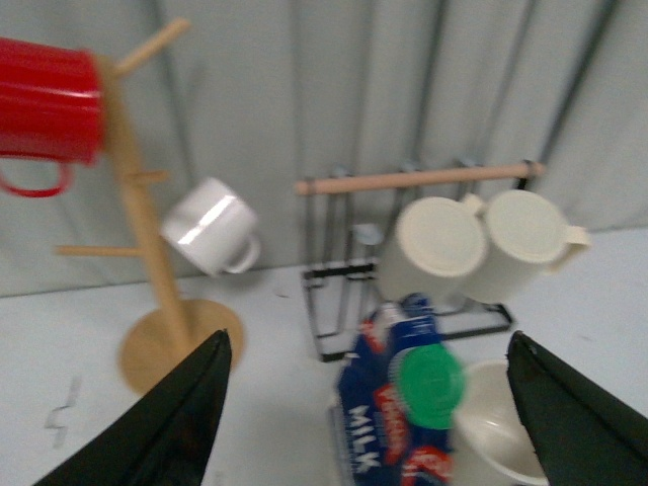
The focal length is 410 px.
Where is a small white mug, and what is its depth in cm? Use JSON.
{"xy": [210, 229], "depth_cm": 33.9}
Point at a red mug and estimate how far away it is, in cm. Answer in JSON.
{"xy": [46, 100], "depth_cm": 21.2}
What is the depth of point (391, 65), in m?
0.35
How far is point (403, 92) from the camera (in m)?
0.38
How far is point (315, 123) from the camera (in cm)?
38.7
